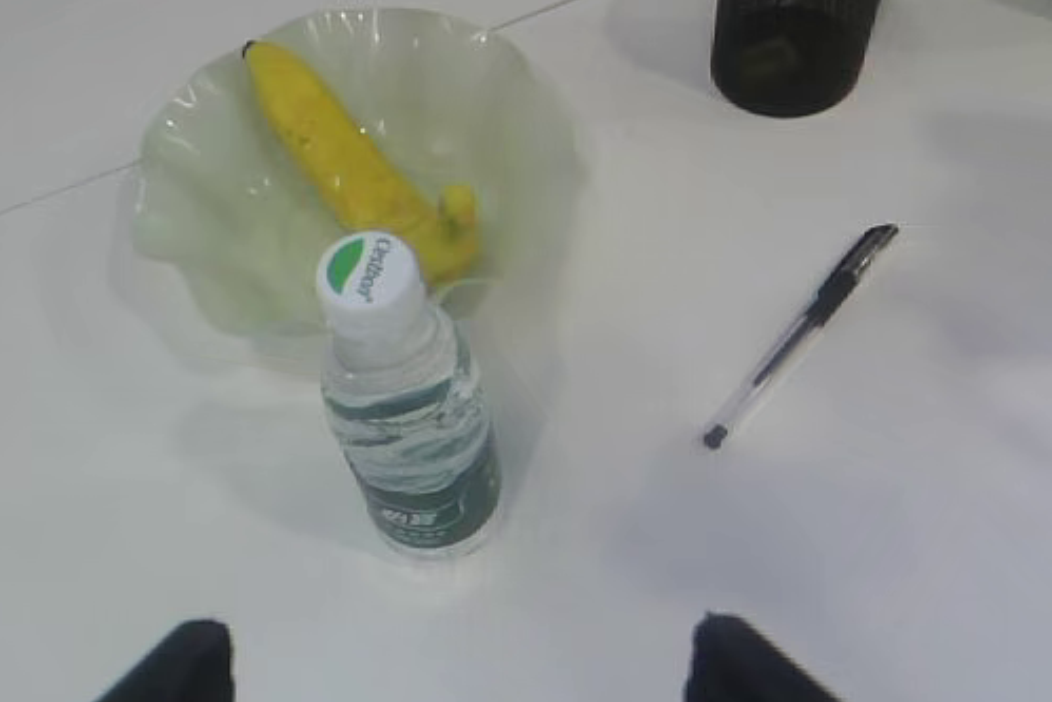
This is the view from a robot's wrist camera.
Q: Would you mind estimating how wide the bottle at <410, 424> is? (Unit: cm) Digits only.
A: 5.7
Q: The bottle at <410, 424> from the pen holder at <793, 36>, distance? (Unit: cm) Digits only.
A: 31.2
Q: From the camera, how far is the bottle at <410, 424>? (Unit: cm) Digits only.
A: 35.5
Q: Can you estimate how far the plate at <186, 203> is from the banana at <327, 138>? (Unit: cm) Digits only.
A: 8.0
